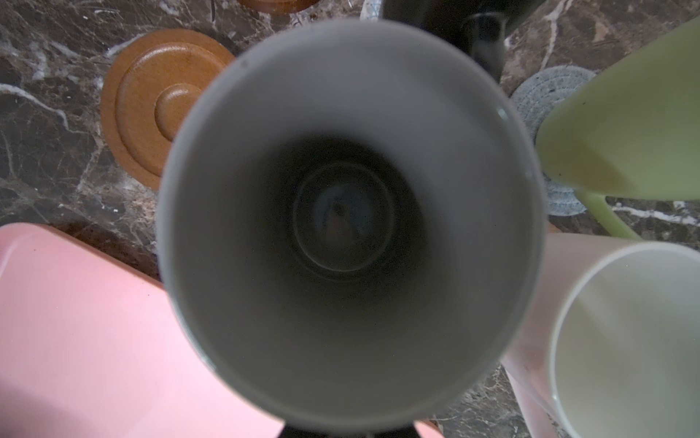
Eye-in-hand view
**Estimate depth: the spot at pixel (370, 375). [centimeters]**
Approximately 6.2 centimeters.

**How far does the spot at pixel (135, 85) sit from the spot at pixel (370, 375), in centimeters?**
Approximately 23.0 centimeters.

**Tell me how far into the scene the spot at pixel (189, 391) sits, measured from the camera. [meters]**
Approximately 0.192 meters.

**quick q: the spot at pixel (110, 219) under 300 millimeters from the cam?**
Yes.

